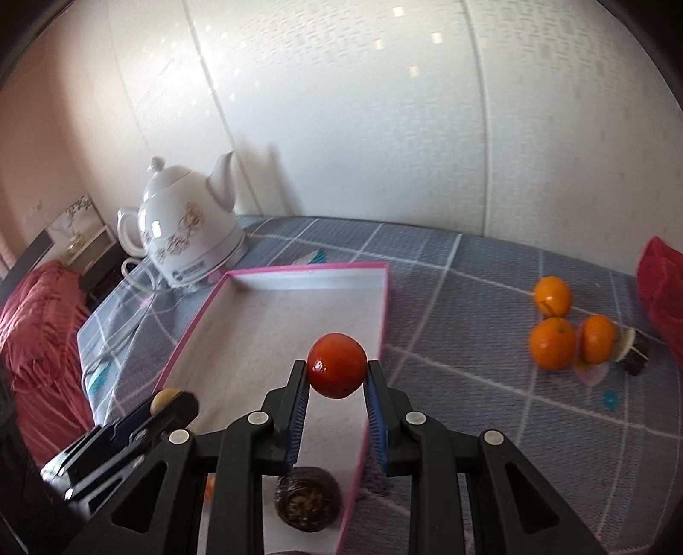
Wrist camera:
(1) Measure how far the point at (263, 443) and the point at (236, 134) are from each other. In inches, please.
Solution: 18.1
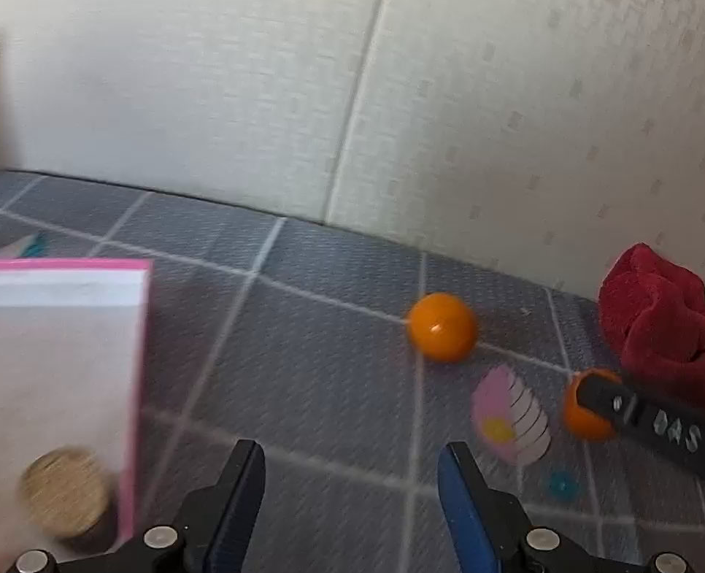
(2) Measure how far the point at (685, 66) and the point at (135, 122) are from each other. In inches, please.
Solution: 15.6
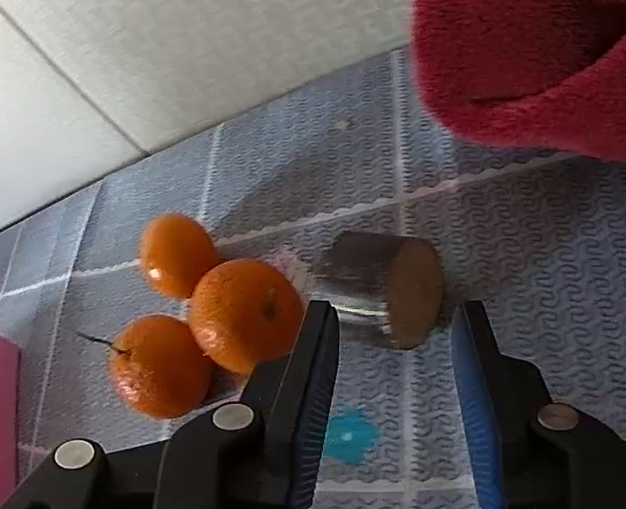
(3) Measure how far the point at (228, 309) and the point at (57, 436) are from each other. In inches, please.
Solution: 6.0
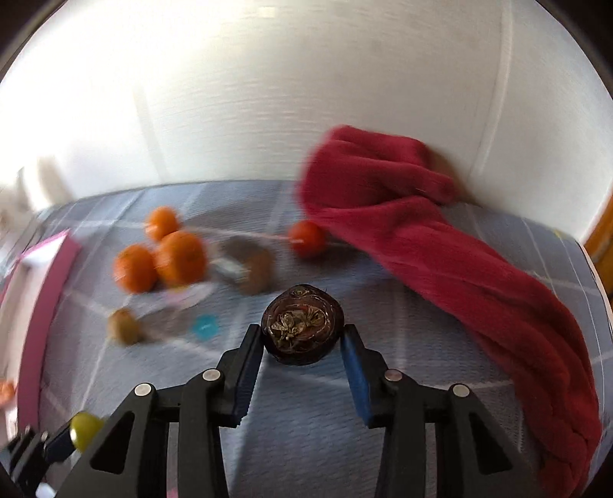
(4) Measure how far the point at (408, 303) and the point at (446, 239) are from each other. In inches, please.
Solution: 2.1
